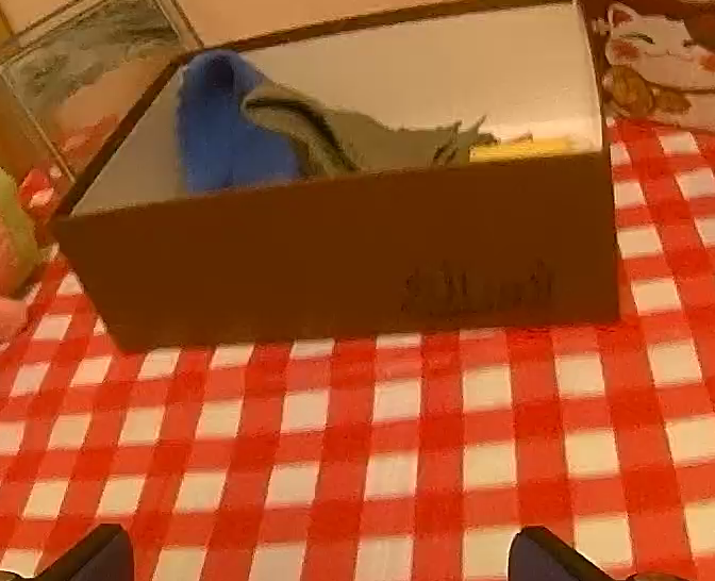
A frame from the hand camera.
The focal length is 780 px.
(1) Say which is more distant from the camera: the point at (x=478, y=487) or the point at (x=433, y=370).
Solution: The point at (x=433, y=370).
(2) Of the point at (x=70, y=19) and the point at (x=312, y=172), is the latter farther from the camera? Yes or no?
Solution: No.
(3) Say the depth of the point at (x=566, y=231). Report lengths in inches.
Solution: The depth is 16.3 inches.
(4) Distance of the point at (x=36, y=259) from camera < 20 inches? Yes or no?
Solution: No.
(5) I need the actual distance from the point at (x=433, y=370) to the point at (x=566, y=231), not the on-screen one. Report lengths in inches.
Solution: approx 4.5 inches
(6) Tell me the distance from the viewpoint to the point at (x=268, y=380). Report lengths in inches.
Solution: 19.4 inches.
